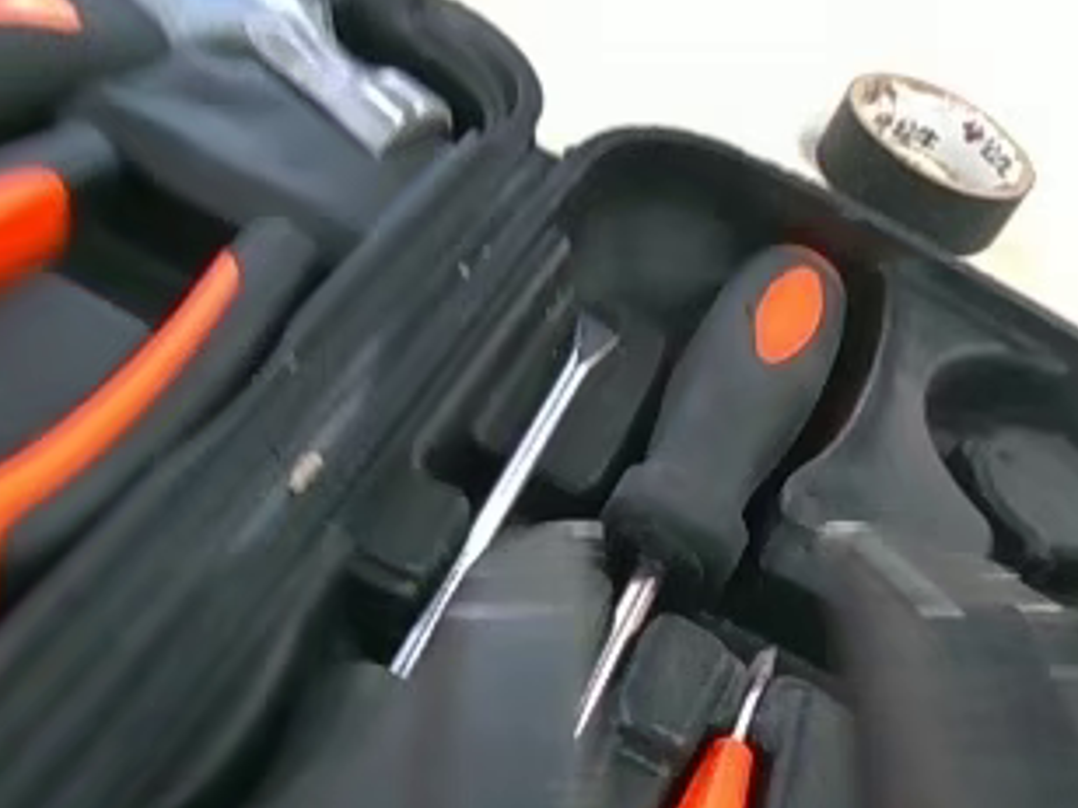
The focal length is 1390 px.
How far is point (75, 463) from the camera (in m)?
0.163
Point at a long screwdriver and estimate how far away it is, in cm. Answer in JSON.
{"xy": [768, 337], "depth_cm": 23.3}
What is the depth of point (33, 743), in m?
0.138
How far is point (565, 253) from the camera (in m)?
0.232
